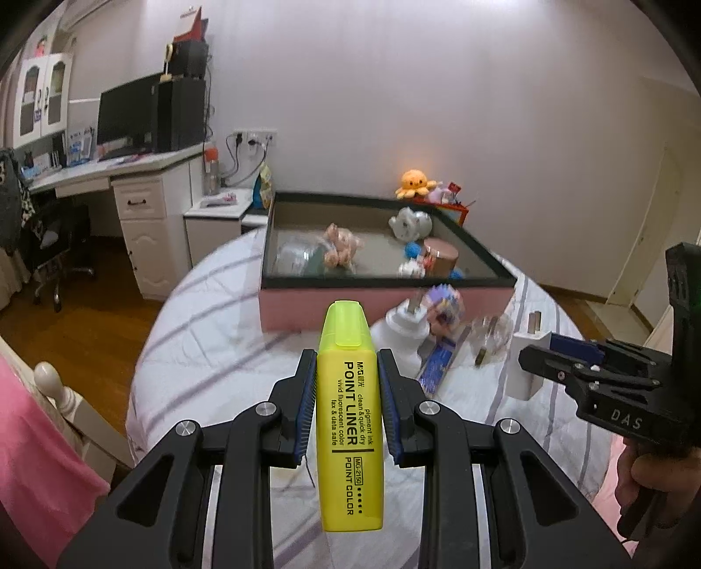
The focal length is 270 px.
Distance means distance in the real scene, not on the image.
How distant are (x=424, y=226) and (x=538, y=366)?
0.317m

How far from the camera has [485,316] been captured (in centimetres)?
28.9

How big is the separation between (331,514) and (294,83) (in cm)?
152.1

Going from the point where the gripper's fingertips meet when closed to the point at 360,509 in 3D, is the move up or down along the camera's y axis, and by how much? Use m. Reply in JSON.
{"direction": "down", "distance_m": 0.043}

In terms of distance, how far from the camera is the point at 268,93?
1.091 metres

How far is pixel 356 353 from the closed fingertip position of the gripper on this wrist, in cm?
2.6

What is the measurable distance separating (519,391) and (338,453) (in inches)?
6.15

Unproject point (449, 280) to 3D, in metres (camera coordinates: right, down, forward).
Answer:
(0.102, -0.007, 0.246)

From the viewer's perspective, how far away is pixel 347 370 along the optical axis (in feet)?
0.333

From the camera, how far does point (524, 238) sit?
5.231 ft

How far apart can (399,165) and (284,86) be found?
2.492 feet

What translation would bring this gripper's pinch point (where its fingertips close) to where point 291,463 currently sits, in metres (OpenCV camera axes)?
(-0.014, 0.014, -0.068)

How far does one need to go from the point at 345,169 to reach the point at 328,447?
145.6 cm

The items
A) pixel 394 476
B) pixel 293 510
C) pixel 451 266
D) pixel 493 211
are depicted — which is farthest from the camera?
pixel 493 211

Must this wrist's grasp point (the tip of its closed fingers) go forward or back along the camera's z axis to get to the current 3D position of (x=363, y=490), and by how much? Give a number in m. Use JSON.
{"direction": "back", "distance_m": 0.055}

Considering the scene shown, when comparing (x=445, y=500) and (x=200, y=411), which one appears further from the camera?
(x=200, y=411)

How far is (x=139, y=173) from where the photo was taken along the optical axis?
0.802 meters

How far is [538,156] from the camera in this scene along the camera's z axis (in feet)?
4.087

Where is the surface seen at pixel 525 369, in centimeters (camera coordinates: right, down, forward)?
(12.8, 5.8, 15.2)

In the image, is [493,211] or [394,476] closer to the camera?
[394,476]

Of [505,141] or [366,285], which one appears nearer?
[366,285]

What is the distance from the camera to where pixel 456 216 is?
51.08 inches

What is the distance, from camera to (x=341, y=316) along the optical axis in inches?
4.96

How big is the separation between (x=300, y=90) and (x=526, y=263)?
6.287 feet

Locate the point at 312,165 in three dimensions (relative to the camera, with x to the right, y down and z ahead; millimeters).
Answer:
(-170, -657, 1346)

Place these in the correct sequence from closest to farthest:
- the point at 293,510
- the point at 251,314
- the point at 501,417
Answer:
the point at 293,510, the point at 501,417, the point at 251,314

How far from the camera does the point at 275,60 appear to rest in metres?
0.980
